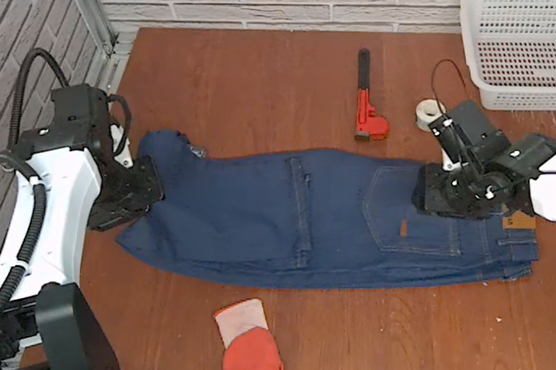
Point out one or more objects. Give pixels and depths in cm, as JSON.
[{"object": "red black pipe wrench", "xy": [369, 125], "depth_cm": 109.1}]
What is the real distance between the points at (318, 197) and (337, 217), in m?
0.047
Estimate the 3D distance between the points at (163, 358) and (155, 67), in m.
0.578
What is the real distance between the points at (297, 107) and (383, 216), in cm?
27.6
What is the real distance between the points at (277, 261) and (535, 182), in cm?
47.1
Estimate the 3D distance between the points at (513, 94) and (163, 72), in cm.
67.8
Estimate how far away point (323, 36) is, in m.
1.254
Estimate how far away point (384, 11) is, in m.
1.233
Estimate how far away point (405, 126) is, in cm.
110.8
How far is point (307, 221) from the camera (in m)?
0.961
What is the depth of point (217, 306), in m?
0.880
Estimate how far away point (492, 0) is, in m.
1.209
